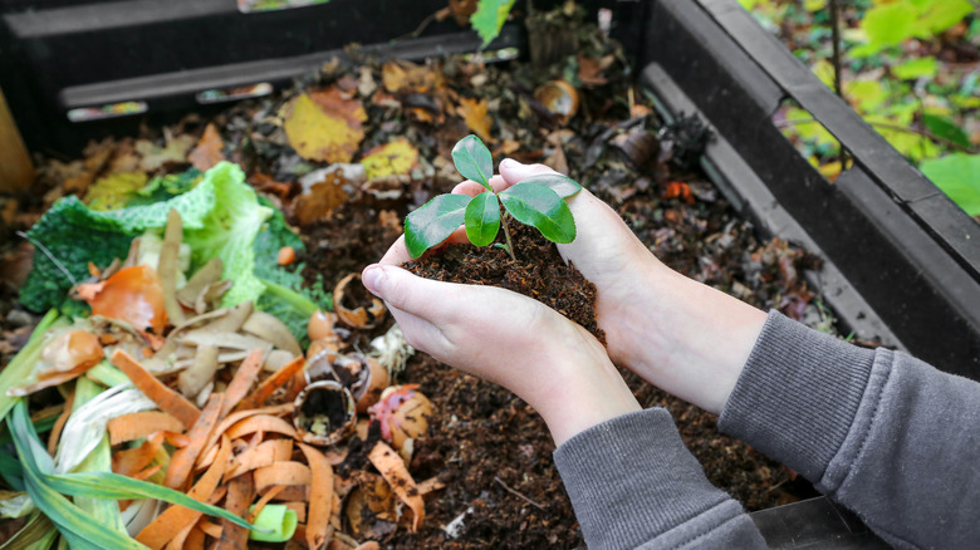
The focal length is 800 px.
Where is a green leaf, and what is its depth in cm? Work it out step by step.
Pixel: (130, 492)
Endpoints: (44, 477), (250, 525)
Span in the image = sqrt((250 - 44)^2 + (525 - 477)^2) = 212 px
Real span ≈ 13.7 cm
Distance = focal length * real span / span in the image = 800 * 13.7 / 212 = 51.7 cm
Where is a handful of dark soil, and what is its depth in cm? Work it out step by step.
Pixel: (519, 274)
Endpoints: (406, 264), (594, 294)
Span in the image = sqrt((594 - 406)^2 + (294 - 264)^2) = 190 px
Real span ≈ 11.7 cm
Distance = focal length * real span / span in the image = 800 * 11.7 / 190 = 49.3 cm
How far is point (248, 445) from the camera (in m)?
0.581
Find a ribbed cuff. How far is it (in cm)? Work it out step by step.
Pixel: (797, 394)
Endpoints: (772, 457), (822, 333)
Span in the image = sqrt((822 - 772)^2 + (457 - 333)^2) = 134 px
Real span ≈ 7.6 cm
Distance = focal length * real span / span in the image = 800 * 7.6 / 134 = 45.4 cm
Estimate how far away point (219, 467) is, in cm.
56.4
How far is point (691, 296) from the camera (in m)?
0.503
